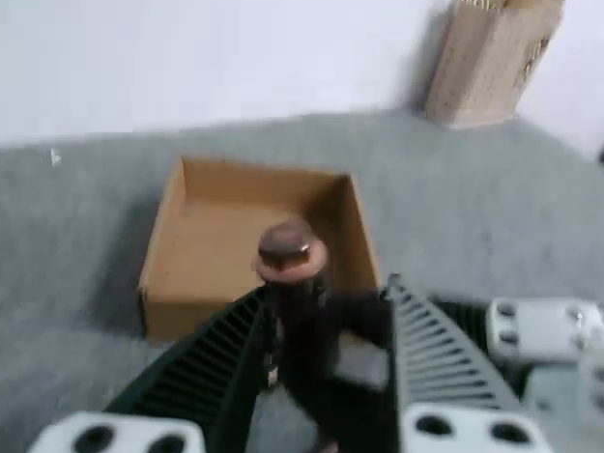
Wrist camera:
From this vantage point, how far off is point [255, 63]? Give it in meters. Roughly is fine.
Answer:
0.50 m
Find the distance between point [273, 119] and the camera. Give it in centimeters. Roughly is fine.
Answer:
54 cm
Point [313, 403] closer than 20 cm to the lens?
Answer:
yes
